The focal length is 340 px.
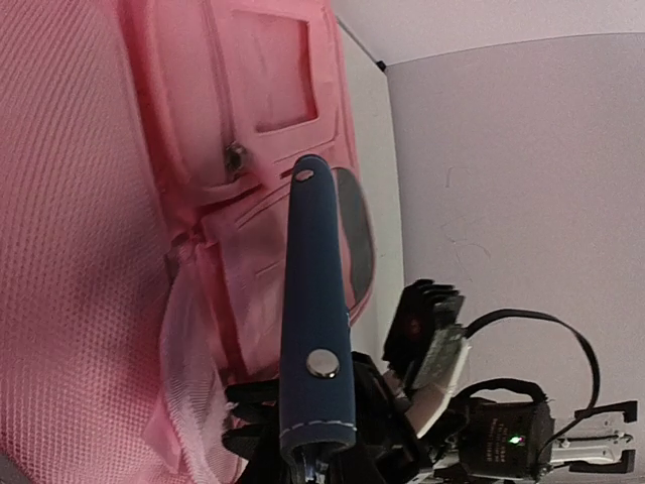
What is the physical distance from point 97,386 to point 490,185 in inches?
29.31

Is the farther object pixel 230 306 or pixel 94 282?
pixel 230 306

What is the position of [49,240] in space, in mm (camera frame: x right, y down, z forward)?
(-75, 1, 77)

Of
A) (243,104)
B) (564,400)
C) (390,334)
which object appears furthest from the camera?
(564,400)

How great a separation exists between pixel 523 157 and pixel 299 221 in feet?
2.331

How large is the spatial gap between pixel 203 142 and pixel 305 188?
0.055 meters

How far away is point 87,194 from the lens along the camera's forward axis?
0.087m

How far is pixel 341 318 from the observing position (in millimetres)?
75

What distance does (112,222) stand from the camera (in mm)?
96

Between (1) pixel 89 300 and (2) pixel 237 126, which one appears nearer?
(1) pixel 89 300

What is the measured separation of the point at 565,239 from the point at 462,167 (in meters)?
0.276

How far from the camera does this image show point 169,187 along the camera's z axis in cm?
12.4

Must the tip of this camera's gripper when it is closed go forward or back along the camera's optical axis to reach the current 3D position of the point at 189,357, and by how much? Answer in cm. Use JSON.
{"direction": "forward", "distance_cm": 3.1}

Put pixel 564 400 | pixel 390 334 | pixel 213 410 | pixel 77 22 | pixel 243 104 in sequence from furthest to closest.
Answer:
pixel 564 400 → pixel 390 334 → pixel 243 104 → pixel 213 410 → pixel 77 22

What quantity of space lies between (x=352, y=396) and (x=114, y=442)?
9.0cm

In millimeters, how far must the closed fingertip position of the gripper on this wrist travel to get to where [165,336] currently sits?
59

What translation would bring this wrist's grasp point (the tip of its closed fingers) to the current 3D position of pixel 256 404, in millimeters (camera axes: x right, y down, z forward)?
(-31, 38, 72)

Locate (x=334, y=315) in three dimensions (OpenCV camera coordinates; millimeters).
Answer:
(4, 17, 74)

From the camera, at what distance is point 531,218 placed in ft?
2.021

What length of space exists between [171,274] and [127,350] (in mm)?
33

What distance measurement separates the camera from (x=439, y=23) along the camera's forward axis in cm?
59.1

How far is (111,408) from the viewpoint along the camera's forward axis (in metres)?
0.091

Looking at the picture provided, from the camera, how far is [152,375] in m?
0.108

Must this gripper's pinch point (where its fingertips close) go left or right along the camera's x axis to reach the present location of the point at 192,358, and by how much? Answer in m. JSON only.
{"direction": "left", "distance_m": 0.049}

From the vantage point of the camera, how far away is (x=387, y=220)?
2.163ft

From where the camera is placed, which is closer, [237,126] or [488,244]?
[237,126]

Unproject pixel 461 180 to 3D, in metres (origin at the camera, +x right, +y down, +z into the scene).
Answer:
(0.320, -0.119, 0.695)
